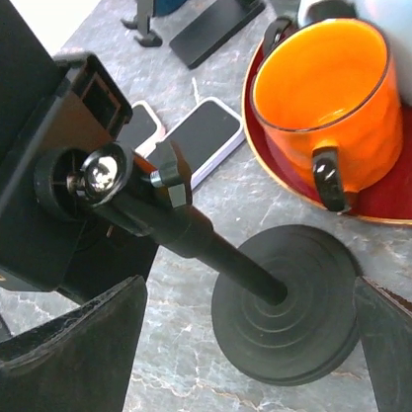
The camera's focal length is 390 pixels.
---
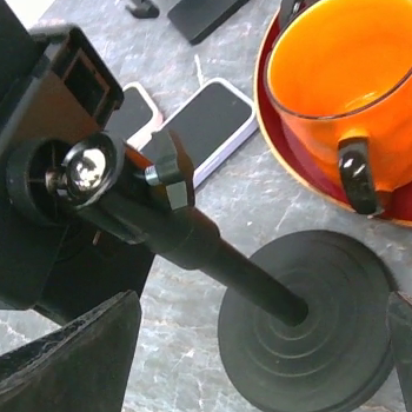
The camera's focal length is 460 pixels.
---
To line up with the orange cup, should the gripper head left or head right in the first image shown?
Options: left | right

right

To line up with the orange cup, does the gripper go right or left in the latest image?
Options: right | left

right

